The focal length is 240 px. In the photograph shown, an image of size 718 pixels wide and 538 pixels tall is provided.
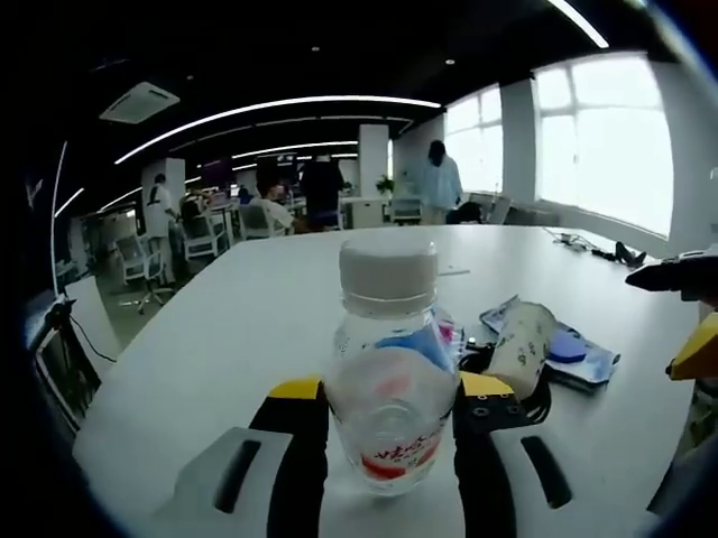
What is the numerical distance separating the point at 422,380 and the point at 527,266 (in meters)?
0.636

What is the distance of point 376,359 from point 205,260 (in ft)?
10.451

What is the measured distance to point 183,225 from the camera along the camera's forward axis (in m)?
1.978

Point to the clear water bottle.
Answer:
[388,381]

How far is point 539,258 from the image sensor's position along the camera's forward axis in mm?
646

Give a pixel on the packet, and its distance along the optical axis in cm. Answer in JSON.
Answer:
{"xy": [515, 342], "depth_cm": 19.2}

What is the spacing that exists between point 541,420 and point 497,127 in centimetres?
373.4

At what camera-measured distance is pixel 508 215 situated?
2.102m

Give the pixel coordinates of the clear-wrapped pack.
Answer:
[567,359]

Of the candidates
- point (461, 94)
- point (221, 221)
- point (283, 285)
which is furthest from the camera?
point (461, 94)

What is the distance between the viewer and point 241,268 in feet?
1.963

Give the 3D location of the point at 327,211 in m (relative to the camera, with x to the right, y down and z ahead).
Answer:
(-0.626, -0.733, 2.547)

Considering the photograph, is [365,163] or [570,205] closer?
[570,205]

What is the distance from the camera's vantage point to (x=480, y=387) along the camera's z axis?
86 mm

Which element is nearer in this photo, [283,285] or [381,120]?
[283,285]

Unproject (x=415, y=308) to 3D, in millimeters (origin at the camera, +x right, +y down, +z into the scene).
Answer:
(11, 10, 77)

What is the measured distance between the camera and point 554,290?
0.426m

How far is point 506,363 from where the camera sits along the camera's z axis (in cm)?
18.4

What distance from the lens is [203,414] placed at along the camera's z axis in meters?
0.166

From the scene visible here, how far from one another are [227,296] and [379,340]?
48.7 cm
